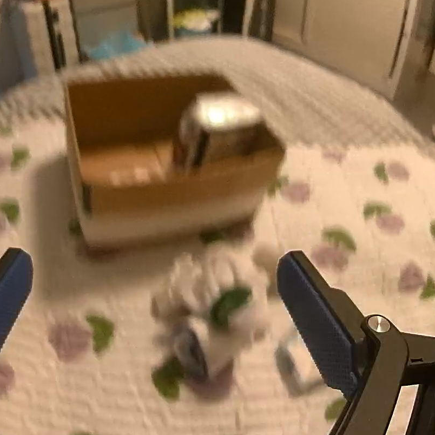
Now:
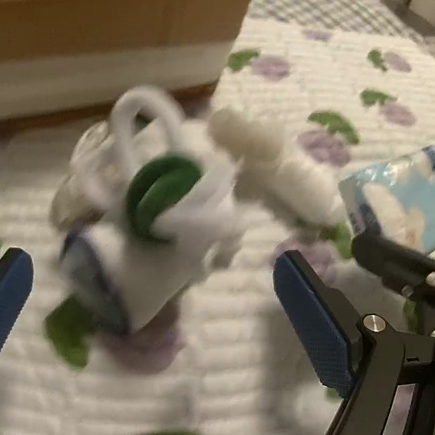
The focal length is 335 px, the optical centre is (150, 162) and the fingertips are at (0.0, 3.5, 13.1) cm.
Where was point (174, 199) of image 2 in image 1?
[236, 305]
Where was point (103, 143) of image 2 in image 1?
[193, 272]
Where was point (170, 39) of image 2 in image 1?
[230, 193]
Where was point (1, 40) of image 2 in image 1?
[125, 204]
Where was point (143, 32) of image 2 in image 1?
[214, 194]
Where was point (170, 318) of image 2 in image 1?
[229, 369]
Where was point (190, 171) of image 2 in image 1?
[246, 294]
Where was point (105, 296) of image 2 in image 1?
[193, 358]
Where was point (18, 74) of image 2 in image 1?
[132, 222]
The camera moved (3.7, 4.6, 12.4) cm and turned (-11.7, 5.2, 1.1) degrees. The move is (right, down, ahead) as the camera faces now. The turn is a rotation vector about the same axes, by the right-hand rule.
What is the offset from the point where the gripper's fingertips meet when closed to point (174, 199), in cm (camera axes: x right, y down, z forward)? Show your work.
In image 1: (236, 305)
Lens distortion: too large to triangulate
Depth by eye ~ 12.7 cm
Right of the camera = (x - centre x) * depth / focal length = (174 - 150) * 12.7 / 335 = 0.9 cm
Down from the camera = (y - centre y) * depth / focal length = (199 - 162) * 12.7 / 335 = 1.4 cm
From the fingertips = (right, down, depth) - fingertips = (0.9, 1.4, 12.7) - (0.0, 3.5, 13.1) = (0.9, -2.1, -0.4) cm
Between the fingers? no
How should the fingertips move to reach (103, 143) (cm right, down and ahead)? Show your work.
In image 1: (193, 272)
Lens distortion: small
Corrected for the turn = (193, 272) rotated by (11.7, -5.2, -1.1) degrees = (162, 199)
Parallax in x = 162 - 103 = 59 px
Pixels from centre = 162 - 150 = 12 px
Depth = (focal length * move right - pixels from centre * move ahead) / parallax = (335 * 3.7 - 12 * 12.4) / 59 = (1239.5 - 148.8) / 59 = 1090.7 / 59 = 18.5 cm
Right of the camera = (x - centre x) * depth / focal length = (103 - 150) * 18.5 / 335 = -2.6 cm
Down from the camera = (y - centre y) * depth / focal length = (143 - 162) * 18.5 / 335 = -1.0 cm
From the fingertips = (right, down, depth) - fingertips = (-2.6, -1.0, 18.5) - (0.0, 3.5, 13.1) = (-2.6, -4.5, 5.4) cm
Between the fingers? no
